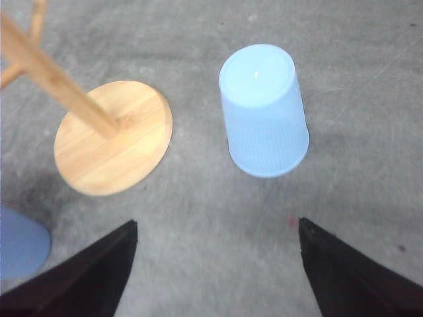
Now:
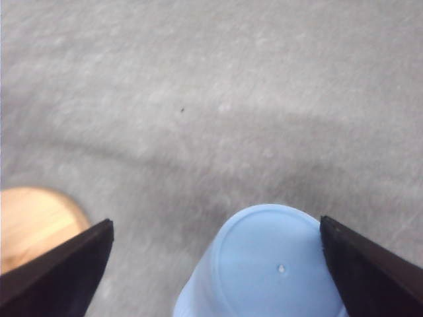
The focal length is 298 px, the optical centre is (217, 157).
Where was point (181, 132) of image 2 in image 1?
[222, 37]
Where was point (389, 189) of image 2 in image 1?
[372, 50]
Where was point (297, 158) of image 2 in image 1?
[306, 41]
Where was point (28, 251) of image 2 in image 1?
[128, 114]
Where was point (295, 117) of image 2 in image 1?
[304, 16]
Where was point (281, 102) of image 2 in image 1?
[294, 8]
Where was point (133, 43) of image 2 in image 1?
out of view
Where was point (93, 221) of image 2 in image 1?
[167, 96]
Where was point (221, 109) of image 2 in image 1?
[250, 19]
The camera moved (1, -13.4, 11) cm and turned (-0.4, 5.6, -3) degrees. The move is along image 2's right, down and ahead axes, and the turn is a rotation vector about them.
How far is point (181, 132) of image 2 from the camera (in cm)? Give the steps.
In image 1: (222, 37)
Lens distortion: small
Corrected for the turn = (222, 37) rotated by (0.4, -5.6, 3) degrees = (199, 34)
Shift in y = 34 - 132 = -98 px
Pixels from centre = 34 - 157 = -123 px
Depth = (focal length * move down - pixels from centre * move ahead) / shift = (298 * (-13.4) - (-123) * 11) / (-98) = (-3993.2 - (-1353)) / (-98) = -2640.2 / (-98) = 26.9 cm
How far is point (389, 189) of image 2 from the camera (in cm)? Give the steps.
In image 1: (372, 50)
Lens distortion: small
Corrected for the turn = (372, 50) rotated by (0.4, -5.6, 3) degrees = (342, 60)
Shift in y = 60 - 189 = -129 px
Pixels from centre = 60 - 157 = -97 px
Depth = (focal length * move down - pixels from centre * move ahead) / shift = (298 * (-13.4) - (-97) * 11) / (-129) = (-3993.2 - (-1067)) / (-129) = -2926.2 / (-129) = 22.7 cm
